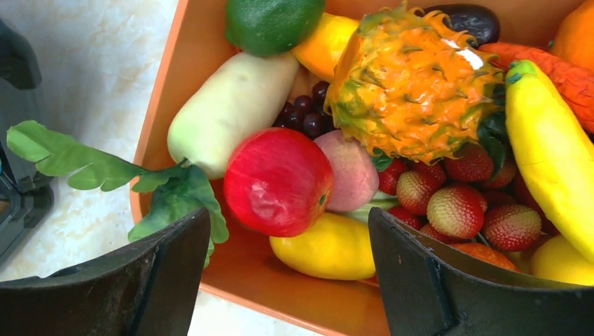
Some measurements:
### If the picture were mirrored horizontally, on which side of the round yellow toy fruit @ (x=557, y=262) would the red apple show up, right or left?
right

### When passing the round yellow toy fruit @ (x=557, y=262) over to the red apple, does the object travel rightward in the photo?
no

